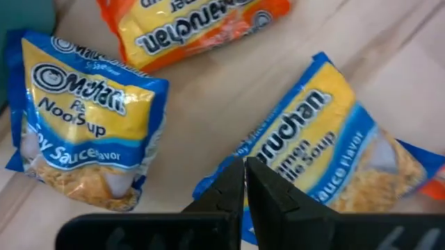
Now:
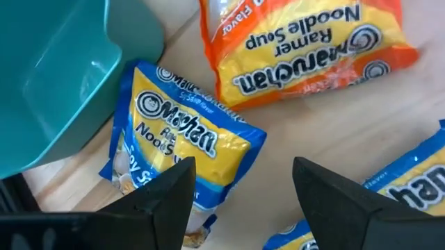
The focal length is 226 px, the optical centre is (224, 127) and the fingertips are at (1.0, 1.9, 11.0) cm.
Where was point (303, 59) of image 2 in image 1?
[198, 13]
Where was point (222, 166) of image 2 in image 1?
[134, 120]
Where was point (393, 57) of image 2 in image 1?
[273, 7]
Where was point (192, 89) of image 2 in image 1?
[98, 57]
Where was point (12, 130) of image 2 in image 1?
out of view
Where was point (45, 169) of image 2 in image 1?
out of view
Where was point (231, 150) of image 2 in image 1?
[139, 103]
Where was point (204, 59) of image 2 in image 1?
[103, 23]
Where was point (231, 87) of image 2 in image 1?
[136, 49]
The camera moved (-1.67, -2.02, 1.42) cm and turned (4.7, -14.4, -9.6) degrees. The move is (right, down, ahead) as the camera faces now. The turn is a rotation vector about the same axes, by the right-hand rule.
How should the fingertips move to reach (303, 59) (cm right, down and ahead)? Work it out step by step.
In image 1: (198, 13)
Lens distortion: small
With the camera's turn undone = (198, 13) rotated by (-4.7, 14.4, 9.6) degrees = (272, 36)
Disparity in x = 272 - 303 = -31 px
Pixels from centre = 272 - 224 = 48 px
Depth = (focal length * move right - pixels from centre * move ahead) / disparity = (226 * (-1.67) - 48 * 1.42) / (-31) = (-377.42 - 68.16) / (-31) = -445.58 / (-31) = 14.4 cm
Right of the camera = (x - centre x) * depth / focal length = (303 - 224) * 14.4 / 226 = 5.0 cm
Down from the camera = (y - centre y) * depth / focal length = (59 - 127) * 14.4 / 226 = -4.3 cm
From the fingertips = (right, down, depth) - fingertips = (5.0, -4.3, 14.4) - (1.0, 1.9, 11.0) = (4.0, -6.2, 3.4) cm
Is that point where the fingertips would close? no
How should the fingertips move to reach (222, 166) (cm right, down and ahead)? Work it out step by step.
In image 1: (134, 120)
Lens distortion: small
With the camera's turn undone = (134, 120) rotated by (-4.7, 14.4, 9.6) degrees = (196, 129)
Disparity in y = 129 - 166 = -37 px
Pixels from centre = 129 - 127 = 2 px
Depth = (focal length * move down - pixels from centre * move ahead) / disparity = (226 * (-2.02) - 2 * 1.42) / (-37) = (-456.52 - 2.84) / (-37) = -459.36 / (-37) = 12.4 cm
Right of the camera = (x - centre x) * depth / focal length = (222 - 224) * 12.4 / 226 = -0.1 cm
Down from the camera = (y - centre y) * depth / focal length = (166 - 127) * 12.4 / 226 = 2.1 cm
From the fingertips = (right, down, depth) - fingertips = (-0.1, 2.1, 12.4) - (1.0, 1.9, 11.0) = (-1.1, 0.2, 1.4) cm
Is that point where the fingertips would close? maybe
